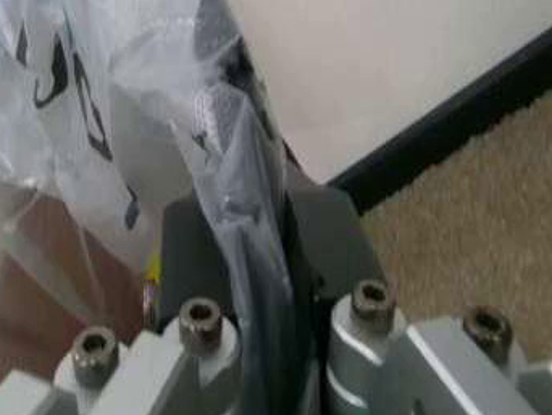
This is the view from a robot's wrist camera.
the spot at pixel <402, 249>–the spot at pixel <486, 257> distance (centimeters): 7.3
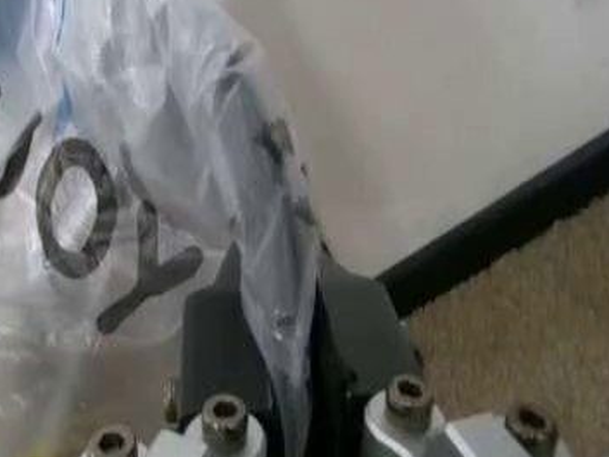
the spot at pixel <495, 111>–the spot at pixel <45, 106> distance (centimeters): 40.5
